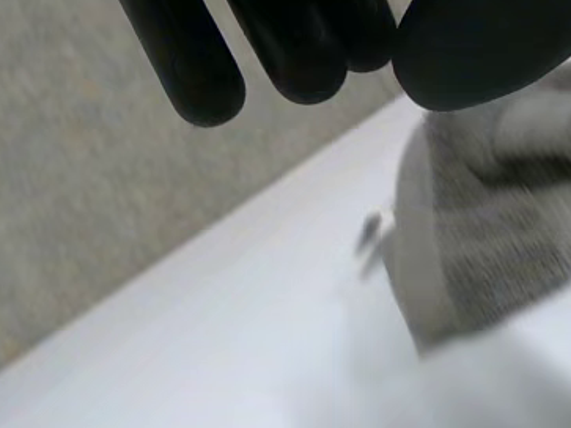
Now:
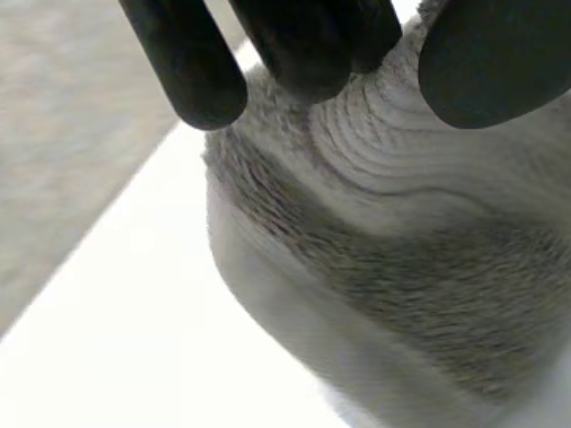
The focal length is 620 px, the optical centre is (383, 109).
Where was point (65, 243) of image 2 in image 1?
[225, 204]
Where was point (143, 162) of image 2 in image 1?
[302, 161]
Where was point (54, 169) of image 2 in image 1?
[236, 144]
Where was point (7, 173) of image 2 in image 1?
[203, 136]
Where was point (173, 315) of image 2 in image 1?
[282, 270]
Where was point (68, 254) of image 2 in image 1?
[225, 214]
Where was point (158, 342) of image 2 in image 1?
[264, 285]
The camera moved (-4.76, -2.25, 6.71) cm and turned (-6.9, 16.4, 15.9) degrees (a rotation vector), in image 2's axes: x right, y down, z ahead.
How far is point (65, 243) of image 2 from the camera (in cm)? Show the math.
Same point in image 1: (225, 204)
Lens distortion: small
With the camera's turn undone = (225, 204) rotated by (6.9, -16.4, -15.9) degrees = (49, 205)
Parallax in y = 205 - 243 = -38 px
Pixels from centre = 205 - 109 = 96 px
Depth = (focal length * move down - pixels from centre * move ahead) / parallax = (620 * (-2.25) - 96 * 6.71) / (-38) = (-1395 - 644.16) / (-38) = -2039.16 / (-38) = 53.7 cm
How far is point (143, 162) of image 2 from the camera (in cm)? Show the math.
Same point in image 1: (302, 161)
Lens distortion: small
With the camera's turn undone = (302, 161) rotated by (6.9, -16.4, -15.9) degrees = (121, 135)
Parallax in y = 135 - 162 = -27 px
Pixels from centre = 135 - 109 = 26 px
Depth = (focal length * move down - pixels from centre * move ahead) / parallax = (620 * (-2.25) - 26 * 6.71) / (-27) = (-1395 - 174.46) / (-27) = -1569.46 / (-27) = 58.1 cm
